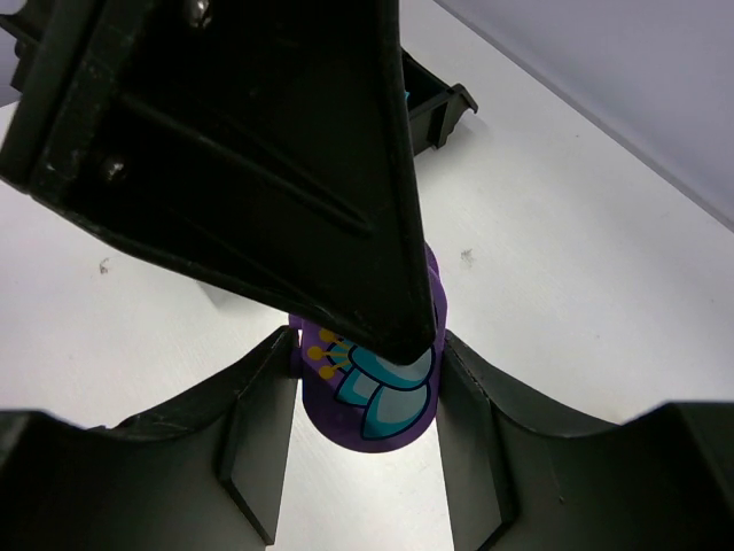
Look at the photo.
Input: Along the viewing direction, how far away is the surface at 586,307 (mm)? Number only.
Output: 429
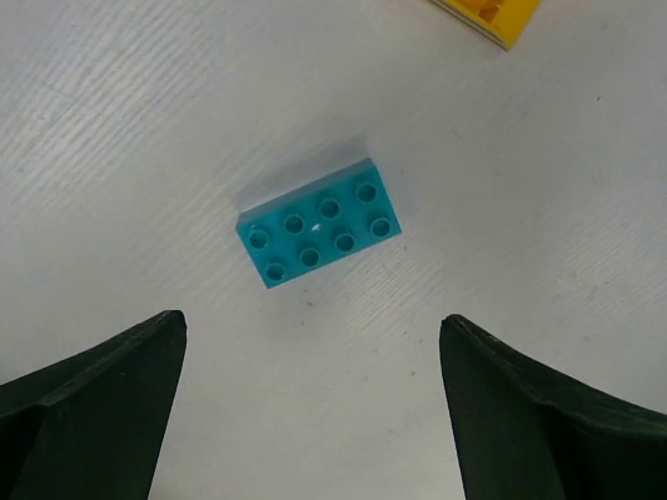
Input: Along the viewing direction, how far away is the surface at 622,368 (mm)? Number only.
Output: 265
